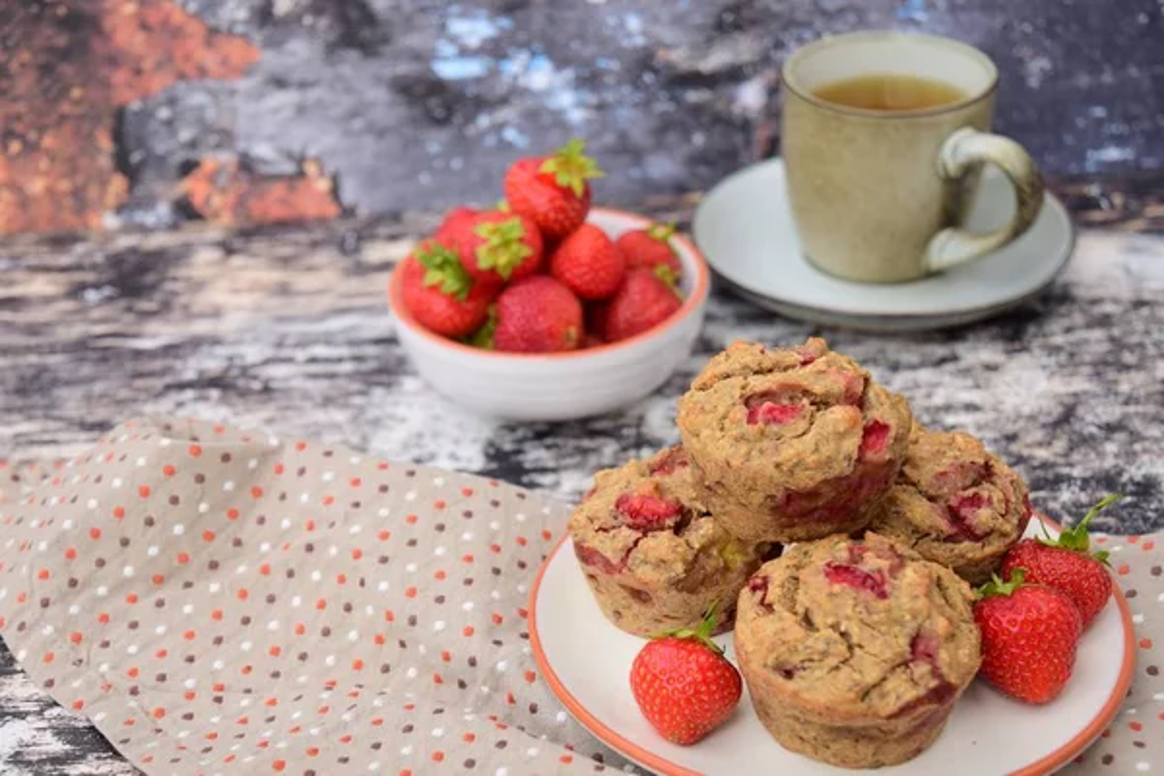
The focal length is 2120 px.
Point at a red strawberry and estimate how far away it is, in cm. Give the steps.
Pixel: (1027, 637)
Endpoints: (1011, 575), (1044, 701)
Size in pixels = sqrt((1044 - 1011)**2 + (701 - 575)**2) = 130 px
Actual size ~ 3.7 cm
Distance from the camera = focal length * actual size / size in pixels = 2120 * 3.7 / 130 = 60.3 cm
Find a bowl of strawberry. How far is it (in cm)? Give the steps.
Pixel: (548, 299)
Endpoints: (392, 311), (707, 288)
Size in pixels = sqrt((707 - 392)**2 + (311 - 288)**2) = 316 px
Actual size ~ 11.7 cm
Distance from the camera = focal length * actual size / size in pixels = 2120 * 11.7 / 316 = 78.5 cm
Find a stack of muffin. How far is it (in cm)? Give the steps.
Pixel: (846, 565)
Endpoints: (672, 449), (974, 666)
Size in pixels = sqrt((974 - 672)**2 + (666 - 449)**2) = 372 px
Actual size ~ 11.0 cm
Distance from the camera = focal length * actual size / size in pixels = 2120 * 11.0 / 372 = 62.7 cm
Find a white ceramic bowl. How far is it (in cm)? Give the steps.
Pixel: (559, 371)
Endpoints: (427, 379), (703, 317)
Size in pixels = sqrt((703 - 427)**2 + (379 - 317)**2) = 283 px
Actual size ~ 10.4 cm
Distance from the camera = focal length * actual size / size in pixels = 2120 * 10.4 / 283 = 77.9 cm
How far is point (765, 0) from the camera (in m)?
0.929
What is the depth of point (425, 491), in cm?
73.5
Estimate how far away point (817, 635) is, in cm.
60.1
